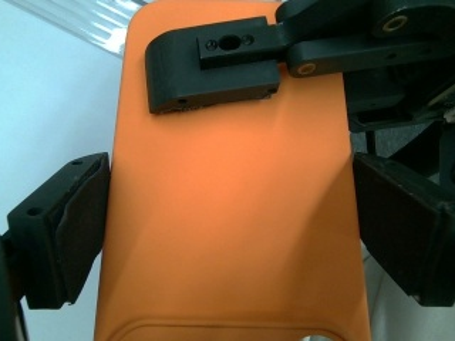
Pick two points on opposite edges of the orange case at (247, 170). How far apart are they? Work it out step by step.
Real size ≈ 6.7 cm
Endpoints: (113, 170), (351, 170)
Size in the image = 351 - 113 = 238 px
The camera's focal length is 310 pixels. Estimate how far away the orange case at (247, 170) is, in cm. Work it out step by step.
Depth = focal length · real size / size in the image = 310 · 6.7 / 238 = 8.7 cm
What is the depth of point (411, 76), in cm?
10.5
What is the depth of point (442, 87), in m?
0.099
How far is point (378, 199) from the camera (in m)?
0.077
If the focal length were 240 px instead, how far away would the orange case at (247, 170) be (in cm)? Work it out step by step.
Depth = focal length · real size / size in the image = 240 · 6.7 / 238 = 6.8 cm
